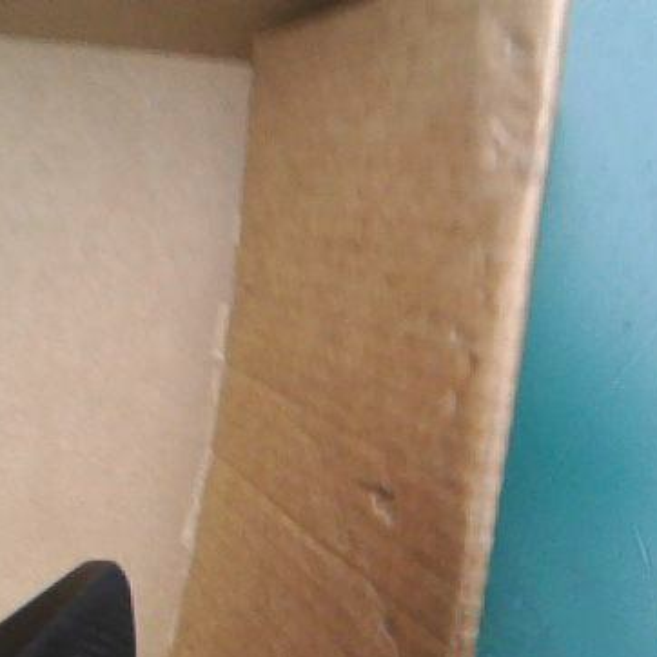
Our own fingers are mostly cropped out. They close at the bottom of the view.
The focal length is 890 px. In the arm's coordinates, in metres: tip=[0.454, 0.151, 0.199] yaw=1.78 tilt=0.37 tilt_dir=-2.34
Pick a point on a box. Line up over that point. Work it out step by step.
Box: pixel (48, 380)
Spot straight below the gripper: (482, 499)
Error right in the picture ≈ -0.117 m
Error up in the picture ≈ 0.027 m
Picture right, in the arm's axes = (cos(yaw), sin(yaw)) = (cos(1.78), sin(1.78)) = (-0.208, 0.978)
Picture up, in the arm's axes = (-sin(yaw), cos(yaw)) = (-0.978, -0.208)
Move = error right · picture right + error up · picture up = -0.117 · (-0.208, 0.978) + 0.027 · (-0.978, -0.208) = (-0.002, -0.120) m
Target = tip + move = (0.454, 0.151) + (-0.002, -0.120) = (0.452, 0.031) m
Distance to move = √((-0.002)² + (-0.120)²) = 0.120 m
Lined up before moving (within 0.02 m)? 0.120 ≥ 0.02, so no
